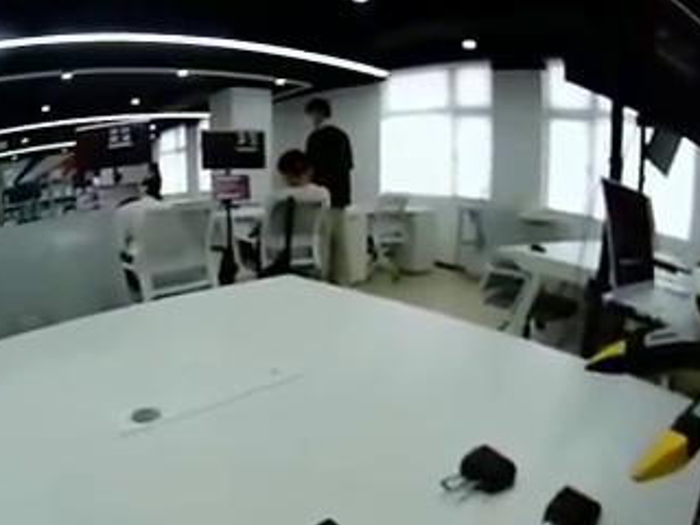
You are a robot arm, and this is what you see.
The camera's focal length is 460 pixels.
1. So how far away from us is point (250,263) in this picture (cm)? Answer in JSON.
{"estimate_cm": 344.7}
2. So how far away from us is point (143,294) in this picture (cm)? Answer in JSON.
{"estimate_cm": 248.8}
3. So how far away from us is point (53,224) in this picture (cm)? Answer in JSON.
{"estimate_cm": 105.9}
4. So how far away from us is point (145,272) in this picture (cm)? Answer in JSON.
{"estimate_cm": 262.5}
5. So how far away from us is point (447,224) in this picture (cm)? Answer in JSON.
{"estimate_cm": 506.7}
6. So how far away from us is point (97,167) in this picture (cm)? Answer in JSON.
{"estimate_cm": 322.8}
